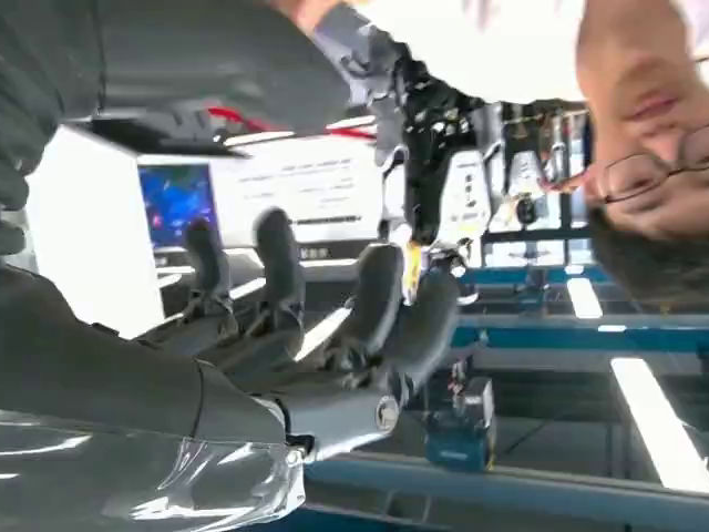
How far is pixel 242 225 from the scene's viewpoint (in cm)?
802.5

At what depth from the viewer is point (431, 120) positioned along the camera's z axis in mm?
1890

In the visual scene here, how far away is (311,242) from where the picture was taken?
25.136 feet

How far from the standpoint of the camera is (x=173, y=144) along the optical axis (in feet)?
3.98

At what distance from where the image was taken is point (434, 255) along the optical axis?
208.6 centimetres

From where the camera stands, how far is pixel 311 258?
7.71 metres

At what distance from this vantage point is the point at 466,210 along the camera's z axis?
6.341 feet

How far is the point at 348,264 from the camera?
7.52 m

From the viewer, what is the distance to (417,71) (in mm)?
1861
